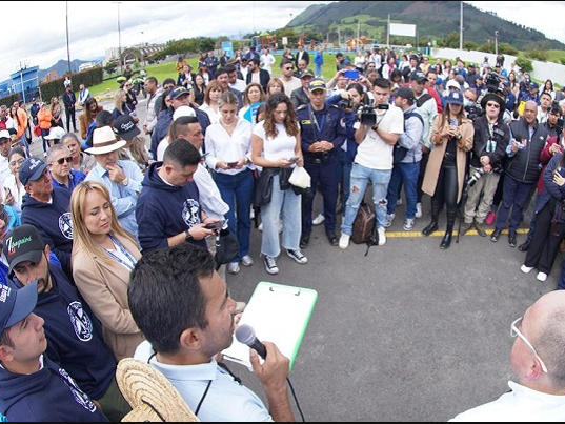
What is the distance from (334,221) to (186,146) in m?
2.80

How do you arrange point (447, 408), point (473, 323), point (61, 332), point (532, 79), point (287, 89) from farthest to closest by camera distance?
point (532, 79), point (287, 89), point (473, 323), point (447, 408), point (61, 332)

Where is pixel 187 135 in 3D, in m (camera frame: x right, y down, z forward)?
(-0.90, -0.73, 4.55)

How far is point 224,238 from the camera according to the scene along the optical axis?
4.28 metres

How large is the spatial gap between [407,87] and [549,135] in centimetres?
180

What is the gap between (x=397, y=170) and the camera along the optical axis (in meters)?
6.08

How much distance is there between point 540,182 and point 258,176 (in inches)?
134

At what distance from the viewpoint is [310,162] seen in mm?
5583

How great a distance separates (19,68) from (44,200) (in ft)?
3.27

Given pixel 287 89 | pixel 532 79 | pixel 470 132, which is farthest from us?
pixel 532 79

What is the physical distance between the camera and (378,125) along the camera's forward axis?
545 centimetres

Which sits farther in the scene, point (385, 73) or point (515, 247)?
point (385, 73)

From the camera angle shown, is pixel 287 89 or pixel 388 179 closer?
pixel 388 179

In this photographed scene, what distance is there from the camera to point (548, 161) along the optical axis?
5.46m

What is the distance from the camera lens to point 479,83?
13484mm

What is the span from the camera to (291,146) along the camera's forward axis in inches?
200

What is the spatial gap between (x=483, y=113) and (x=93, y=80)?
16.8 ft

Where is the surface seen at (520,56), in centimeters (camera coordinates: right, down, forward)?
(771, -505, 1477)

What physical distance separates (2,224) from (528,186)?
5540 millimetres

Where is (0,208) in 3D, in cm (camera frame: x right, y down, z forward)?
(-192, -2, 335)

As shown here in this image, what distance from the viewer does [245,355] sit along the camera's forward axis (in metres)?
2.15

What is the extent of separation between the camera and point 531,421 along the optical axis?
64.3 inches
